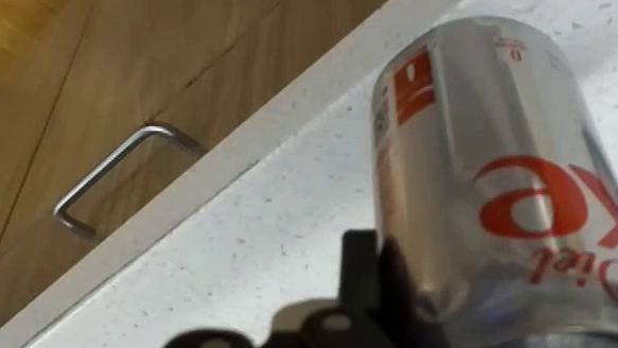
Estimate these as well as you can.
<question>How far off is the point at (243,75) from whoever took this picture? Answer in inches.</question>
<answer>Roughly 18.5in from the viewpoint.</answer>
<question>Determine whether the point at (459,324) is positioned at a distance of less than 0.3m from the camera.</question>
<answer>yes</answer>
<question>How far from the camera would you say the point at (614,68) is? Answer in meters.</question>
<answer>Somewhere near 0.261m.</answer>
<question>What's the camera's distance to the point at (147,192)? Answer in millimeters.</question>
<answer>468mm, roughly.</answer>
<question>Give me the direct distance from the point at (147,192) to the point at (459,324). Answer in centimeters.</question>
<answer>Around 35.8cm.</answer>
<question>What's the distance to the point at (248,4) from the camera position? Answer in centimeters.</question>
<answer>About 53.2cm.</answer>
